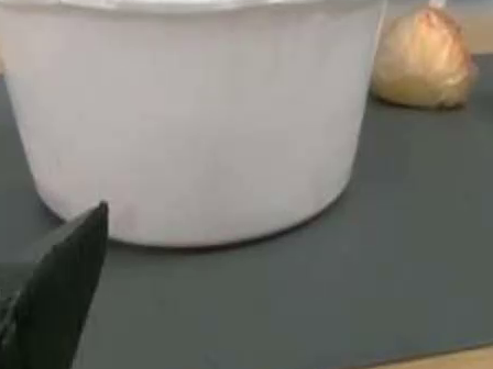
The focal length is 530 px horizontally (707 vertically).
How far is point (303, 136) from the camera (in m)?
0.27
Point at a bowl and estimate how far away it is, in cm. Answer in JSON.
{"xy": [184, 82], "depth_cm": 22.6}
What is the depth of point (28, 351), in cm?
9.3
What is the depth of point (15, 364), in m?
0.09
